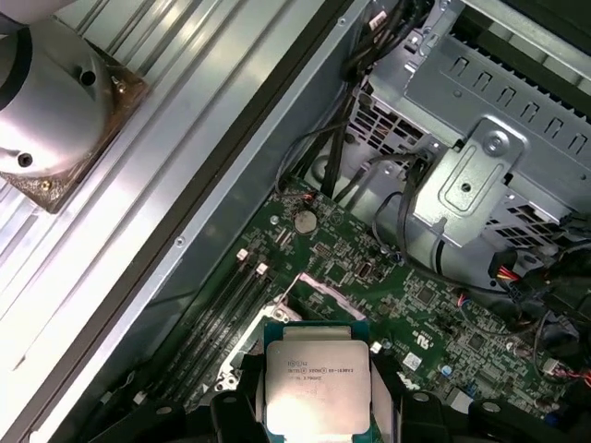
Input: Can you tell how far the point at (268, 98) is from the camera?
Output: That's 18.2 cm.
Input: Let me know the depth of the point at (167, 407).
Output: It's about 10.1 cm away.
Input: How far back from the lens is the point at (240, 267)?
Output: Roughly 32.0 cm from the viewpoint.
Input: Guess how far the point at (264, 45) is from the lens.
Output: I'd estimate 36.4 cm.
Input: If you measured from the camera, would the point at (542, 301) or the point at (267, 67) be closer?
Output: Going with the point at (542, 301).
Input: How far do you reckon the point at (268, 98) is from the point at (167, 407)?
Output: Looks like 14.2 cm.
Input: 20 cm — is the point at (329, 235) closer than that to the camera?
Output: no
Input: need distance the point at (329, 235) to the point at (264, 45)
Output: approx 20.3 cm
